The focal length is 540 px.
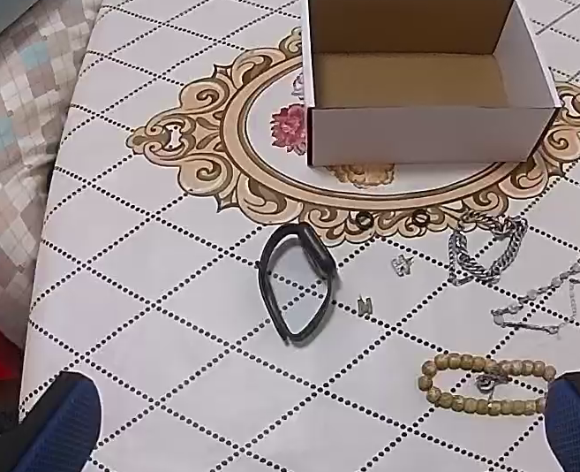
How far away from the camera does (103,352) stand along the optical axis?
35.2 centimetres

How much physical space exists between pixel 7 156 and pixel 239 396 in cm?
27.1

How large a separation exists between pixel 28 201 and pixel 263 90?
0.215 m

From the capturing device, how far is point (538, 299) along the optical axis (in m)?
0.358

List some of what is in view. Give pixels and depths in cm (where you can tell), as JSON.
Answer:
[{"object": "wooden bead bracelet", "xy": [488, 384]}, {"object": "heavy silver chain", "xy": [485, 247]}, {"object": "black band", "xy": [296, 285]}, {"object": "table", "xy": [157, 166], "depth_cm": 41.1}, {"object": "thin silver chain", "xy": [541, 303]}]

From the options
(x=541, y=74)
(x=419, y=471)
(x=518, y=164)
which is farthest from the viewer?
(x=518, y=164)

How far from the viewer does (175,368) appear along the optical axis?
0.347m

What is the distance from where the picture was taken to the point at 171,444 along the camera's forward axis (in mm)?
326

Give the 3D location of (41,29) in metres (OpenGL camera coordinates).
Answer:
(-0.241, 0.195, -0.455)

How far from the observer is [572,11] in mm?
479

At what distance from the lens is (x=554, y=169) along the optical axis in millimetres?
401

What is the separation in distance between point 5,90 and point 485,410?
0.454m

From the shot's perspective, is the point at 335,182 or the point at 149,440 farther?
the point at 335,182

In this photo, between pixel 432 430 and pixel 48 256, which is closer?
pixel 432 430

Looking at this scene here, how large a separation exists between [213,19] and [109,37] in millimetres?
102

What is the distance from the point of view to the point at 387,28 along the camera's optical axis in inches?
16.76

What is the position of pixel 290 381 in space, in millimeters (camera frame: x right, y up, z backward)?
(-1, -94, -342)

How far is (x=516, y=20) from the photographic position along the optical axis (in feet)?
1.272
